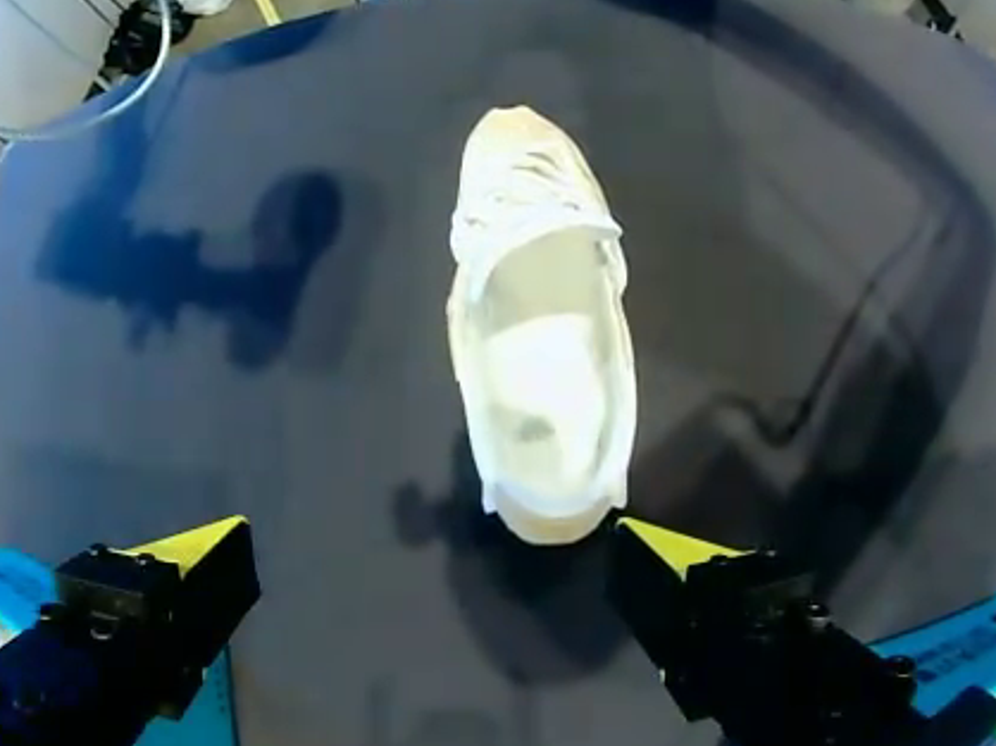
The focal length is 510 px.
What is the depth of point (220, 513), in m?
0.365
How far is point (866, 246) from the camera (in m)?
0.292
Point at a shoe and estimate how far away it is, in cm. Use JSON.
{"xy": [542, 337], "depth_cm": 29.7}
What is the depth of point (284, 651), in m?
0.326
